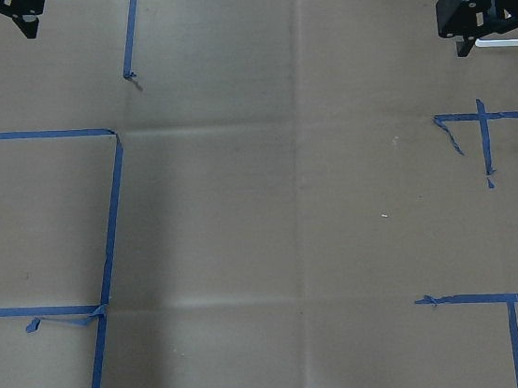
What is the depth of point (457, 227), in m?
0.813
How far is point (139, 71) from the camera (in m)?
0.934
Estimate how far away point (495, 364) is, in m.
0.747
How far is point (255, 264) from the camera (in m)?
0.806
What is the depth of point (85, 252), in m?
0.829
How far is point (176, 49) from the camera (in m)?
0.946
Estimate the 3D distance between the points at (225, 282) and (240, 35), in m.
0.357
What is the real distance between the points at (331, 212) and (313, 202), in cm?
2.6
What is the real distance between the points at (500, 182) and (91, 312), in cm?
53.7
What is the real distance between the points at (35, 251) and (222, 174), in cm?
25.6
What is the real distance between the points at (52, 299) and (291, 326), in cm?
29.5
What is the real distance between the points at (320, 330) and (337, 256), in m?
0.090
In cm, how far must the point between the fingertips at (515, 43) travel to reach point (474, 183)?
32.3
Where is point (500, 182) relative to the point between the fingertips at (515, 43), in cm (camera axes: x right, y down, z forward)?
8.3, 13.8, 28.9
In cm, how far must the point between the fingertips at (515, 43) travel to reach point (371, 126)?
34.3
